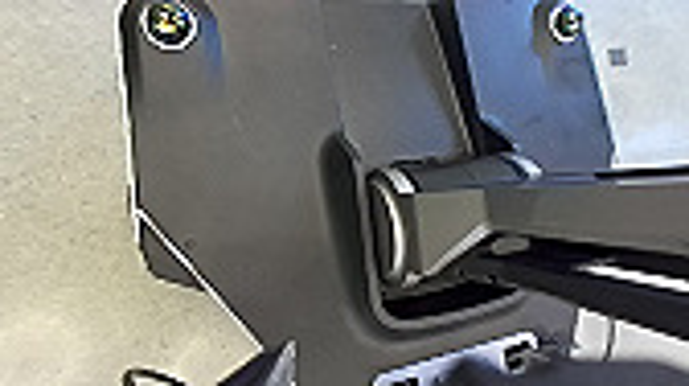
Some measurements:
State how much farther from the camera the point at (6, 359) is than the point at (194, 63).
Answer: by 196 mm
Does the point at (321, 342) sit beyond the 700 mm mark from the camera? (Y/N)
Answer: N.
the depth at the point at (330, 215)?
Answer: The point at (330, 215) sits about 405 mm away.
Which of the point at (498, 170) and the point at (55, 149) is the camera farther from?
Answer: That's the point at (55, 149).
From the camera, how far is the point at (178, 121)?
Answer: About 386 mm from the camera.
